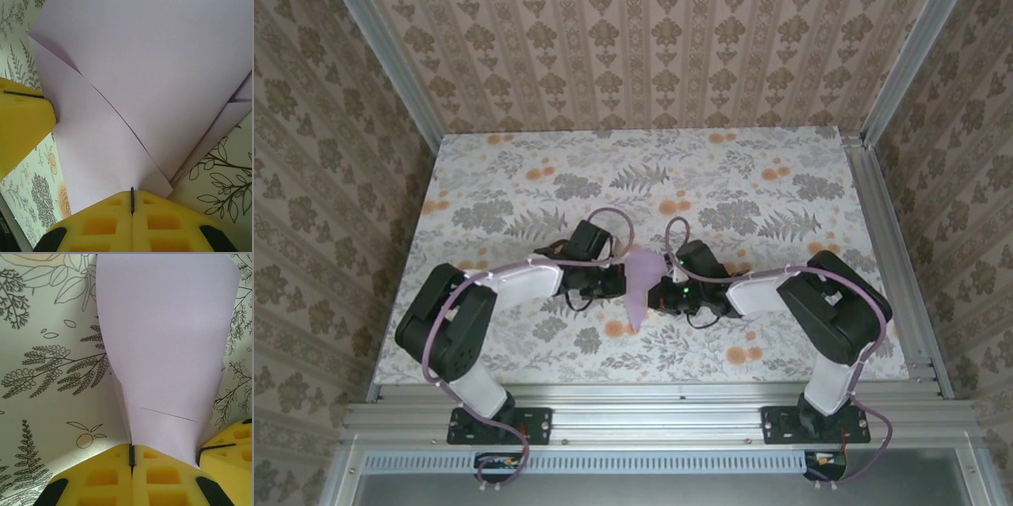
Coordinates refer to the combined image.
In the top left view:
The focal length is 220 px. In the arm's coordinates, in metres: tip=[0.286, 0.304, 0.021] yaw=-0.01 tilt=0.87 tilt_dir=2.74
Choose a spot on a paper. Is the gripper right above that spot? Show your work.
Paper: at (161, 70)
Where the gripper would land: (142, 196)
Error right in the image: about 0.010 m
Error up in the image: about 0.055 m
Image right, in the arm's axes = (cos(yaw), sin(yaw)) = (cos(-0.01), sin(-0.01)) = (1.000, -0.010)
Image up, in the arm's axes = (-sin(yaw), cos(yaw)) = (0.010, 1.000)
Move = error right * image right + error up * image up = 0.010 * (1.000, -0.010) + 0.055 * (0.010, 1.000) = (0.011, 0.055) m
New position = tip + move = (0.286, 0.304) + (0.011, 0.055) = (0.297, 0.359) m
Distance to move = sqrt(0.011^2 + 0.055^2) = 0.056 m
Lined up (within 0.02 m)? 0.056 >= 0.02, so no
